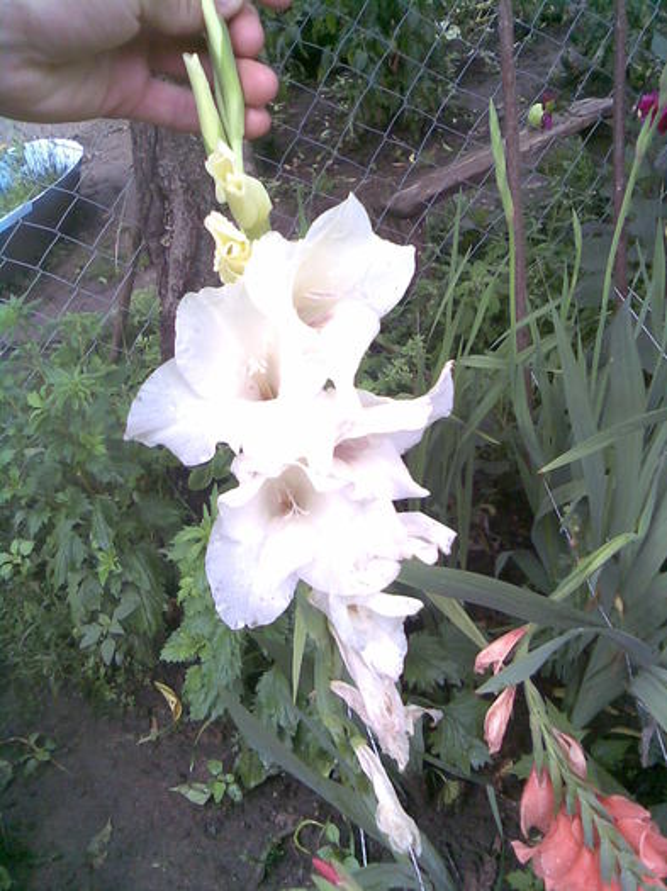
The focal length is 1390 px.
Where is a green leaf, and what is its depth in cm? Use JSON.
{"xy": [515, 601], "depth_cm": 121.9}
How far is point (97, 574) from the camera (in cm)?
164.0
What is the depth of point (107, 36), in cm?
125.2
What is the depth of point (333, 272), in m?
1.00
